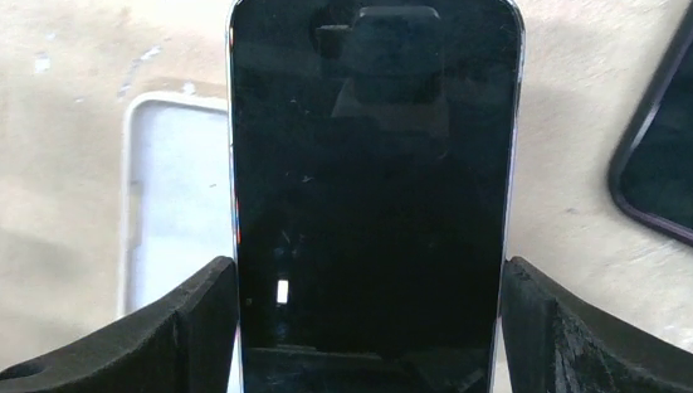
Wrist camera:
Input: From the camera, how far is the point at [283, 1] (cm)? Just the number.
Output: 13.0
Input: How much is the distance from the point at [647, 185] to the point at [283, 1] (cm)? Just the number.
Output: 12.4
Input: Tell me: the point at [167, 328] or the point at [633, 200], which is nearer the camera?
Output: point at [167, 328]
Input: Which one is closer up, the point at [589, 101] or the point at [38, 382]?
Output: point at [38, 382]
